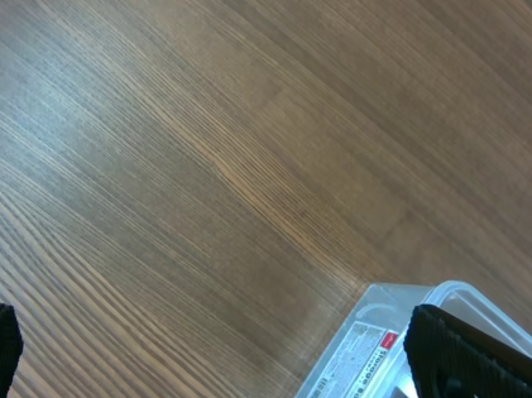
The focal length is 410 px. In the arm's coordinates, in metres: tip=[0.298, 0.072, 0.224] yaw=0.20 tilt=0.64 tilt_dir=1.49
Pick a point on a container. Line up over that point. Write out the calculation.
Container: pixel (360, 374)
Spot straight below the gripper: (154, 266)
Offset right in the picture ≈ 0.134 m
Offset up in the picture ≈ -0.067 m
Picture right, in the arm's axes = (cos(yaw), sin(yaw)) = (cos(0.20), sin(0.20)) = (0.980, 0.199)
Picture up, in the arm's axes = (-sin(yaw), cos(yaw)) = (-0.199, 0.980)
Move = offset right · picture right + offset up · picture up = 0.134 · (0.980, 0.199) + (-0.067) · (-0.199, 0.980) = (0.145, -0.039) m
Goal = tip + move = (0.298, 0.072) + (0.145, -0.039) = (0.443, 0.033) m
Distance to move = √(0.145² + (-0.039)²) = 0.150 m
Already lined up (within 0.02 m)? 0.150 ≥ 0.02, so no
